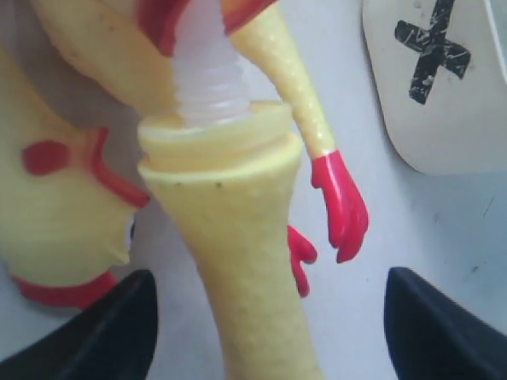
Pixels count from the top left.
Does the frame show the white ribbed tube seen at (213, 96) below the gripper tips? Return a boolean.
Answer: False.
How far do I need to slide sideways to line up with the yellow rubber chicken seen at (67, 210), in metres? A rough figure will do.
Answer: 0.07 metres left.
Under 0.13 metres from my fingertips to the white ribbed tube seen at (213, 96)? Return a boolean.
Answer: True
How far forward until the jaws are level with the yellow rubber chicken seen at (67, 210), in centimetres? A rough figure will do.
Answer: Approx. 4 centimetres.
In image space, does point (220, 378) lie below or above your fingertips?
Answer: Below.
